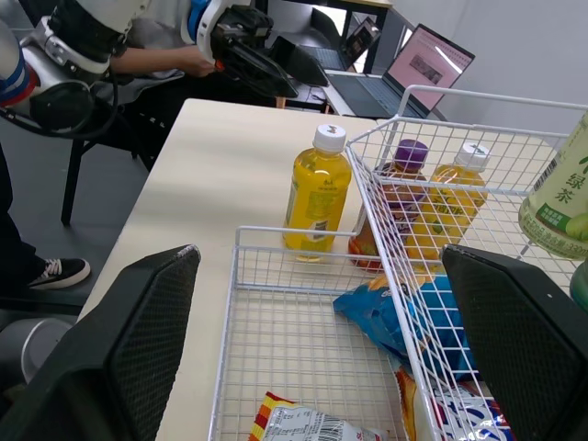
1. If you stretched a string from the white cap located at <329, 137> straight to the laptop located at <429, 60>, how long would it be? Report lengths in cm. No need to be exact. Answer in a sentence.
Measured in 3D, the distance from the white cap located at <329, 137> to the laptop located at <429, 60> is 95 centimetres.
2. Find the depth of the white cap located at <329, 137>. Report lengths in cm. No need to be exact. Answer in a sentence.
Along the camera's viewing axis, the white cap located at <329, 137> is 32 centimetres out.
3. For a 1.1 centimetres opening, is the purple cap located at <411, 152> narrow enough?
No
